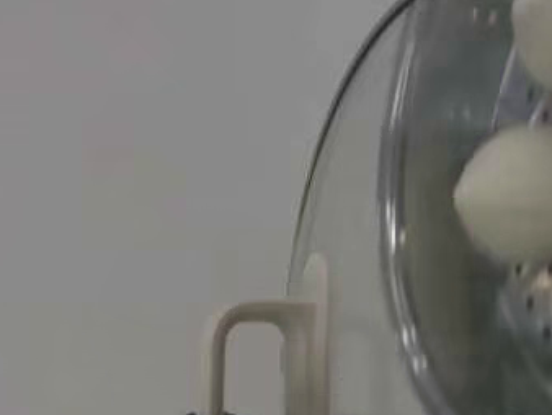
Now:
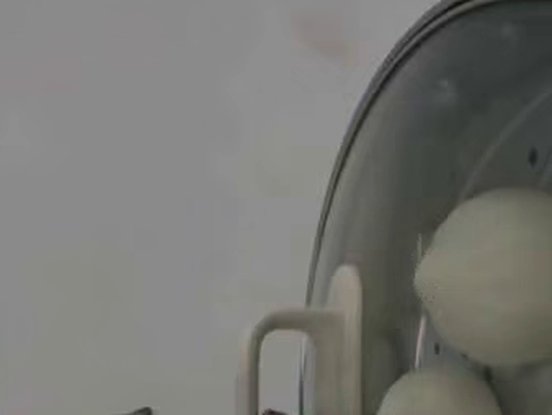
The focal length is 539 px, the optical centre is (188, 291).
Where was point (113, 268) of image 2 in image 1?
[172, 133]
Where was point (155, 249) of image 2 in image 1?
[213, 113]
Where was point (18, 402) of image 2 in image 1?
[86, 262]
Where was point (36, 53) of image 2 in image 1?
out of view
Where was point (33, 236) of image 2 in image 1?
[94, 103]
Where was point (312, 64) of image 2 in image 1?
out of view
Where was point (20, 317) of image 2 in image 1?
[85, 181]
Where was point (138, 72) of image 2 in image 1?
out of view
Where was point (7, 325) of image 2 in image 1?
[72, 189]
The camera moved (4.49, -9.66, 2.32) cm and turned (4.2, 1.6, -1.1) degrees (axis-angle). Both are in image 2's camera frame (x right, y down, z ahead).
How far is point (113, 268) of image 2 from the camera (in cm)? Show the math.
Match in image 1: (172, 133)
Lens distortion: small
With the camera's turn undone = (172, 133) rotated by (-4.2, -1.6, 1.1) degrees = (160, 175)
Shift in y = 175 - 268 = -93 px
Pixels from centre = 175 - 291 = -116 px
Depth = (focal length * move down - pixels from centre * move ahead) / shift = (539 * (-9.66) - (-116) * 2.32) / (-93) = (-5206.74 - (-269.12)) / (-93) = -4937.62 / (-93) = 53.1 cm
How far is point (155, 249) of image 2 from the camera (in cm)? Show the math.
Match in image 1: (213, 113)
Lens distortion: small
With the camera's turn undone = (213, 113) rotated by (-4.2, -1.6, 1.1) degrees = (201, 156)
Shift in y = 156 - 249 = -93 px
Pixels from centre = 156 - 291 = -135 px
Depth = (focal length * move down - pixels from centre * move ahead) / shift = (539 * (-9.66) - (-135) * 2.32) / (-93) = (-5206.74 - (-313.2)) / (-93) = -4893.54 / (-93) = 52.6 cm
